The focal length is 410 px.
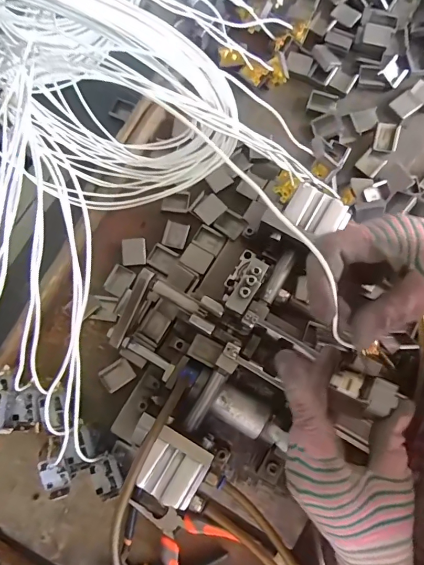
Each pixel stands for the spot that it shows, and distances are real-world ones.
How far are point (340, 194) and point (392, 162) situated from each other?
0.076 metres

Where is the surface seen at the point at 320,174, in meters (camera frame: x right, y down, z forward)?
(0.121, -0.119, 0.462)

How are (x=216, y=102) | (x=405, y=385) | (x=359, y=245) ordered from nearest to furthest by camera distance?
1. (x=359, y=245)
2. (x=216, y=102)
3. (x=405, y=385)

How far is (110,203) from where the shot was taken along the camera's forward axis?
45.8 cm

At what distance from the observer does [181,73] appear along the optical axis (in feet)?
1.083

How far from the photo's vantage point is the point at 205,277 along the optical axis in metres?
0.458

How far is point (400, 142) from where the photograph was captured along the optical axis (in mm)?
498

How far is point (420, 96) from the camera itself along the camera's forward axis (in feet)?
1.669

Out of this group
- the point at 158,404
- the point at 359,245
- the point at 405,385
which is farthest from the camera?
the point at 158,404

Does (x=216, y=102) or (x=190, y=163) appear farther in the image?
(x=190, y=163)

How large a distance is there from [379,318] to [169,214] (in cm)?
29.2

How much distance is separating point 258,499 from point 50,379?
0.248m

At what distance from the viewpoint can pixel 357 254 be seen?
0.256 metres

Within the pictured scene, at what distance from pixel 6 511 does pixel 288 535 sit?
29.3 centimetres

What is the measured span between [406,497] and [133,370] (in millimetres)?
290

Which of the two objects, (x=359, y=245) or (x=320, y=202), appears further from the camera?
(x=320, y=202)

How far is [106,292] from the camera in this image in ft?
1.544

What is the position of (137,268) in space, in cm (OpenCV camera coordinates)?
(-8.4, -1.5, 46.8)

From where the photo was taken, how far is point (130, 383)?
1.476 feet

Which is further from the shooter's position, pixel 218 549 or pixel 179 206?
pixel 179 206

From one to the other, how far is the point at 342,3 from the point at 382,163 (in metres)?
0.227

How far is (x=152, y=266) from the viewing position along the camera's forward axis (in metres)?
0.472

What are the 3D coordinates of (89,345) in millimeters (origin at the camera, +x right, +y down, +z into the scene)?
(-136, 70, 457)
